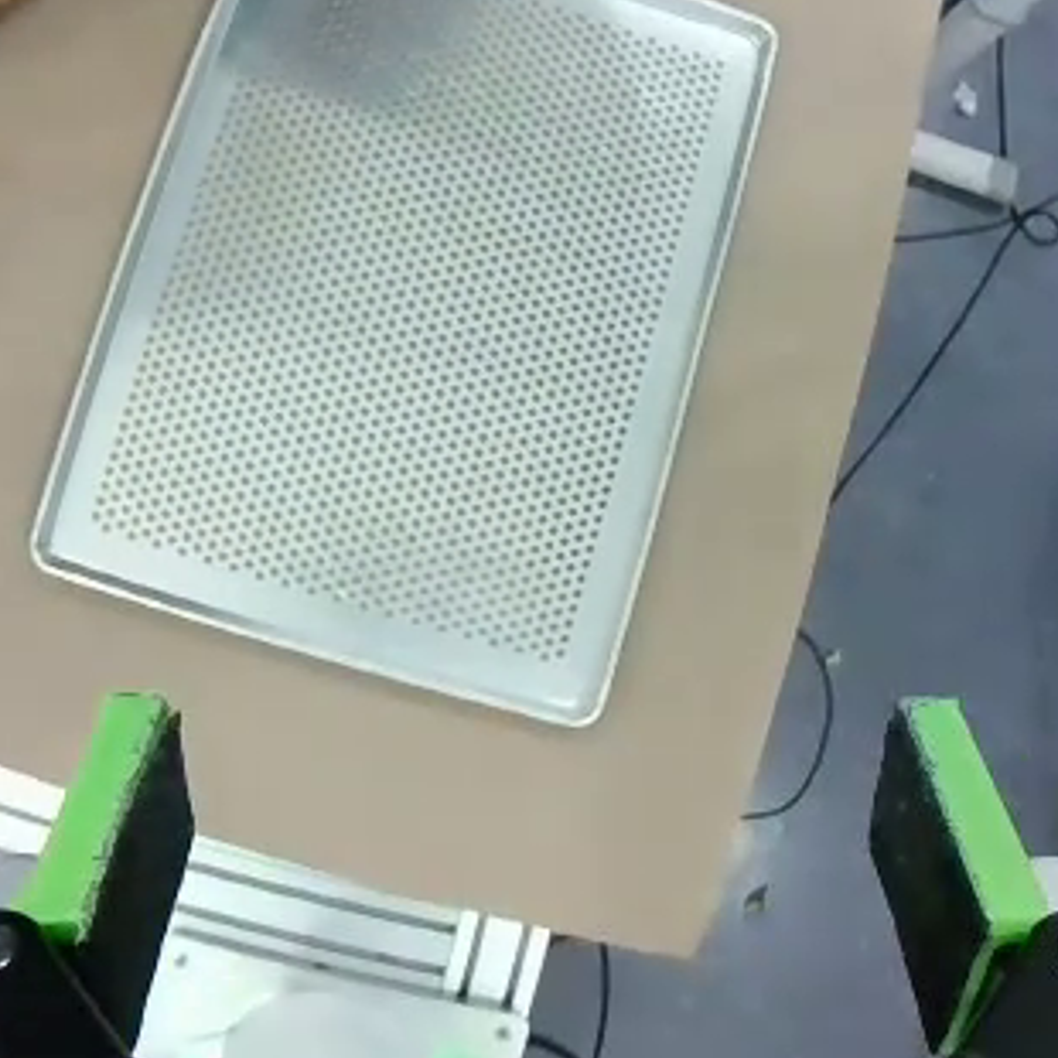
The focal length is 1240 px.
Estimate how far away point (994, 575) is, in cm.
160.6
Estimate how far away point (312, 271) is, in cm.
64.1
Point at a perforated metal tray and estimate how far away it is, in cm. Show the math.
Position in the image: (407, 281)
Edges: (137, 213), (689, 379)
Size in the image = √((689 - 137)² + (379 - 213)²) = 576 px
True size ≈ 30.9 cm
Depth = focal length × true size / size in the image = 1240 × 30.9 / 576 = 66.5 cm
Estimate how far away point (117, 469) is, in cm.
61.5
